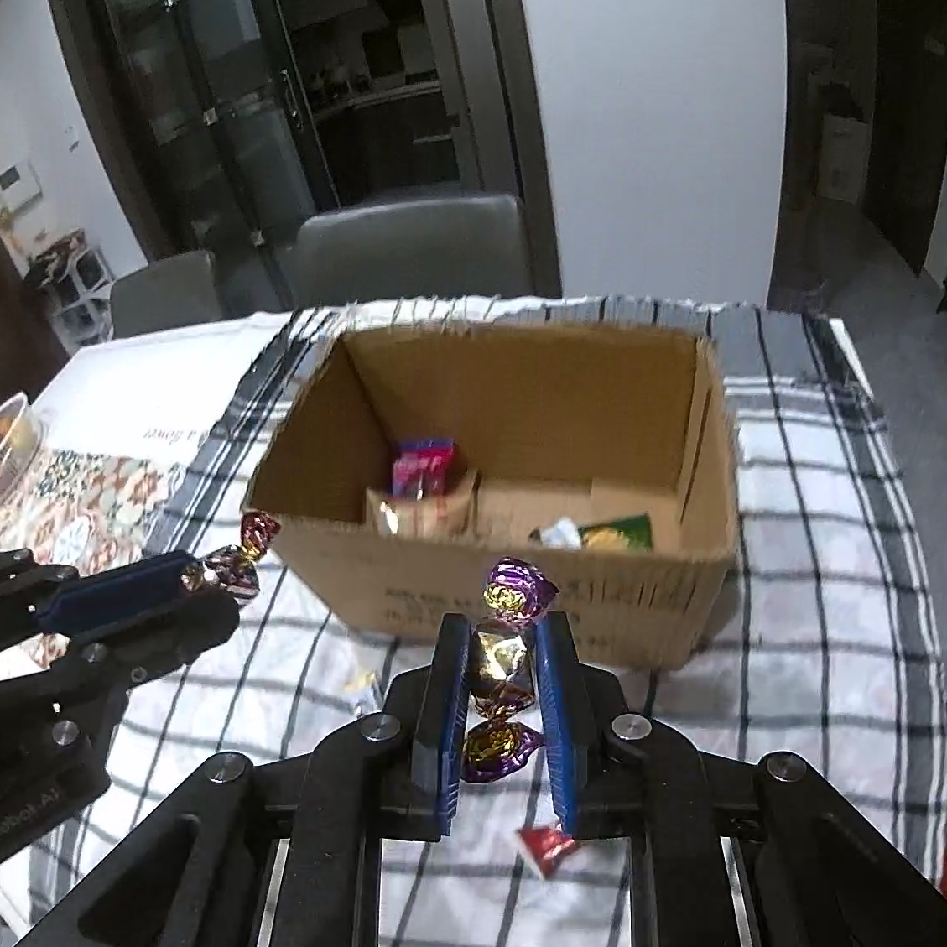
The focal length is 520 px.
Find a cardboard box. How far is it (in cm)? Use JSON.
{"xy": [585, 424], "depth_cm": 34.2}
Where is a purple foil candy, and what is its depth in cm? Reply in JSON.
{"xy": [520, 594], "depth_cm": 13.0}
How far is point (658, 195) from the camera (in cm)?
111.3
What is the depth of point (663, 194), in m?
1.106
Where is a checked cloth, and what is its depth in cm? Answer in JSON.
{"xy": [823, 663], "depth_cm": 28.1}
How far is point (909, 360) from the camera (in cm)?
145.9
